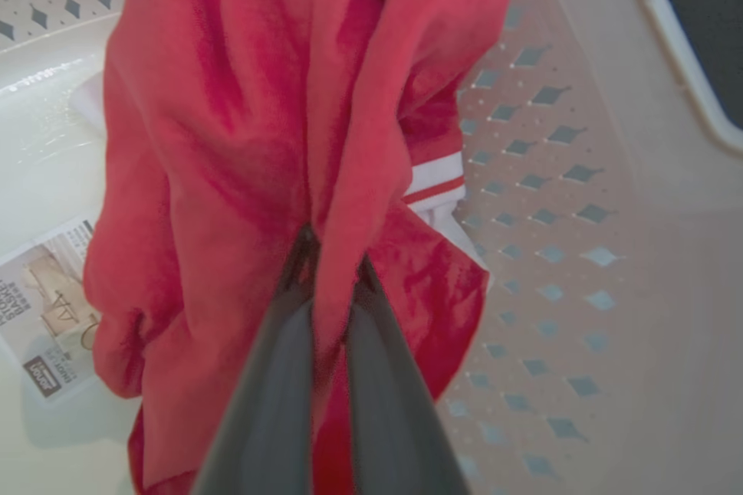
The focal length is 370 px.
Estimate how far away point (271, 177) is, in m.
0.092
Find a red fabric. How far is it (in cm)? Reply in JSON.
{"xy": [296, 47], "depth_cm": 8.9}
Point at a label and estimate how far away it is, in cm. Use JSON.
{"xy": [23, 293], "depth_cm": 14.8}
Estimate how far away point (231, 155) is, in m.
0.090
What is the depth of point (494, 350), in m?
0.126
